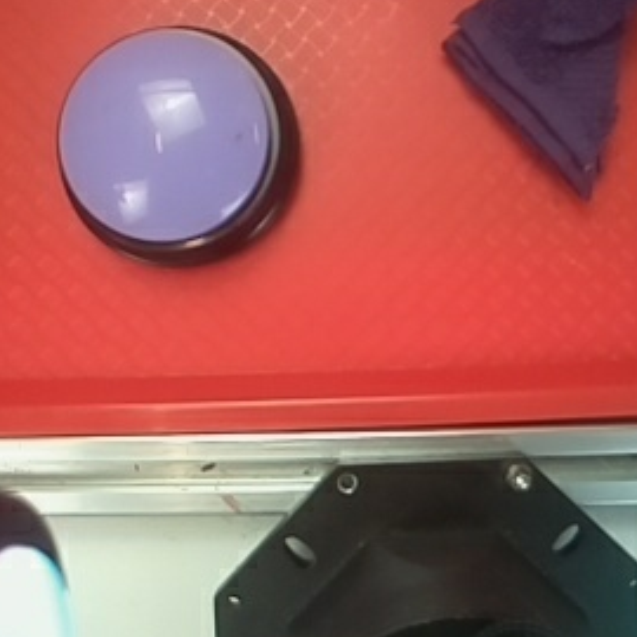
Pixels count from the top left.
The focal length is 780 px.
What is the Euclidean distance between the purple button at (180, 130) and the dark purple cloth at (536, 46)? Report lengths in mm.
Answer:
129
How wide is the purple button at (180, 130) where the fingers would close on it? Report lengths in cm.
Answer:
8.1
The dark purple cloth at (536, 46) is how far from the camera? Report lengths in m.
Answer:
0.278
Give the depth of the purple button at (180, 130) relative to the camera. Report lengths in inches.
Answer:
10.3
